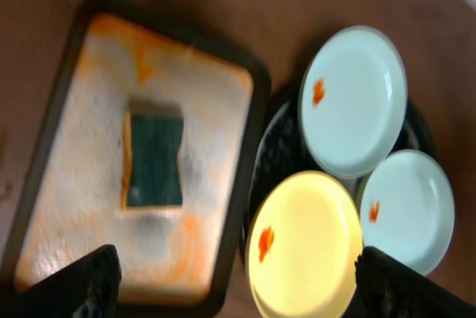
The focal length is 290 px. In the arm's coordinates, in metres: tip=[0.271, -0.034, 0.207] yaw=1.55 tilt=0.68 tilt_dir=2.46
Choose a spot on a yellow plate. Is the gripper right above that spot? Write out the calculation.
Yellow plate: pixel (302, 279)
Where the gripper would land: (146, 206)
Gap right in the image ≈ 0.190 m
Gap up in the image ≈ -0.098 m
Image right, in the arm's axes = (cos(yaw), sin(yaw)) = (cos(1.55), sin(1.55)) = (0.021, 1.000)
Image up, in the arm's axes = (-sin(yaw), cos(yaw)) = (-1.000, 0.021)
Move = gap right × image right + gap up × image up = 0.190 × (0.021, 1.000) + (-0.098) × (-1.000, 0.021) = (0.102, 0.188) m
Target = tip + move = (0.271, -0.034) + (0.102, 0.188) = (0.373, 0.154) m
Length of the move = √(0.102² + 0.188²) = 0.214 m
Lined up (within 0.02 m)? 0.214 ≥ 0.02, so no
